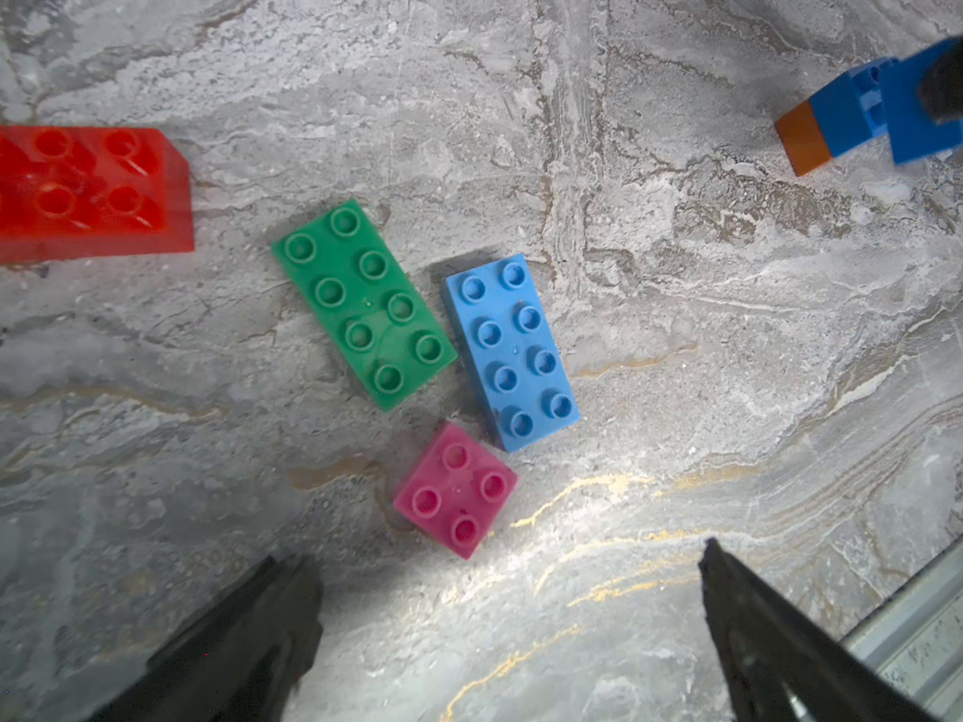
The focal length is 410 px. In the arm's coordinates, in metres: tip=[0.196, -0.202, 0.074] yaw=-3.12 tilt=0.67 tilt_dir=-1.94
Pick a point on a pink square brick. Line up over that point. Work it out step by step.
Pink square brick: at (455, 490)
Where the gripper would land: (475, 529)
Gap right in the image: about -0.006 m
Gap up in the image: about 0.011 m
Image right, in the arm's axes = (cos(yaw), sin(yaw)) = (cos(-3.12), sin(-3.12)) = (-1.000, -0.022)
Image up, in the arm's axes = (-sin(yaw), cos(yaw)) = (0.022, -1.000)
Move = gap right * image right + gap up * image up = -0.006 * (-1.000, -0.022) + 0.011 * (0.022, -1.000) = (0.006, -0.011) m
New position = tip + move = (0.196, -0.202) + (0.006, -0.011) = (0.202, -0.213) m
Distance to move = sqrt(0.006^2 + (-0.011)^2) = 0.013 m
Lined up to begin with (within 0.02 m)? 0.013 < 0.02, so yes
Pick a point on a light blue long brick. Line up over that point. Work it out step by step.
Light blue long brick: at (512, 351)
Where the gripper would land: (475, 529)
Gap right in the image: about 0.014 m
Gap up in the image: about 0.057 m
Image right, in the arm's axes = (cos(yaw), sin(yaw)) = (cos(-3.12), sin(-3.12)) = (-1.000, -0.022)
Image up, in the arm's axes = (-sin(yaw), cos(yaw)) = (0.022, -1.000)
Move = gap right * image right + gap up * image up = 0.014 * (-1.000, -0.022) + 0.057 * (0.022, -1.000) = (-0.013, -0.057) m
New position = tip + move = (0.196, -0.202) + (-0.013, -0.057) = (0.183, -0.259) m
Distance to move = sqrt((-0.013)^2 + (-0.057)^2) = 0.058 m
Lined up to begin with (within 0.02 m)? 0.058 >= 0.02, so no
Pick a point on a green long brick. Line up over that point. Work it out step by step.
Green long brick: at (366, 305)
Where the gripper would land: (475, 529)
Gap right in the image: about -0.037 m
Gap up in the image: about 0.070 m
Image right, in the arm's axes = (cos(yaw), sin(yaw)) = (cos(-3.12), sin(-3.12)) = (-1.000, -0.022)
Image up, in the arm's axes = (-sin(yaw), cos(yaw)) = (0.022, -1.000)
Move = gap right * image right + gap up * image up = -0.037 * (-1.000, -0.022) + 0.070 * (0.022, -1.000) = (0.039, -0.069) m
New position = tip + move = (0.196, -0.202) + (0.039, -0.069) = (0.235, -0.271) m
Distance to move = sqrt(0.039^2 + (-0.069)^2) = 0.079 m
Lined up to begin with (within 0.02 m)? 0.079 >= 0.02, so no
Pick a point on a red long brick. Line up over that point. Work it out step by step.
Red long brick: at (54, 190)
Where the gripper would land: (475, 529)
Gap right in the image: about -0.122 m
Gap up in the image: about 0.095 m
Image right, in the arm's axes = (cos(yaw), sin(yaw)) = (cos(-3.12), sin(-3.12)) = (-1.000, -0.022)
Image up, in the arm's axes = (-sin(yaw), cos(yaw)) = (0.022, -1.000)
Move = gap right * image right + gap up * image up = -0.122 * (-1.000, -0.022) + 0.095 * (0.022, -1.000) = (0.124, -0.092) m
New position = tip + move = (0.196, -0.202) + (0.124, -0.092) = (0.320, -0.294) m
Distance to move = sqrt(0.124^2 + (-0.092)^2) = 0.154 m
Lined up to begin with (within 0.02 m)? 0.154 >= 0.02, so no
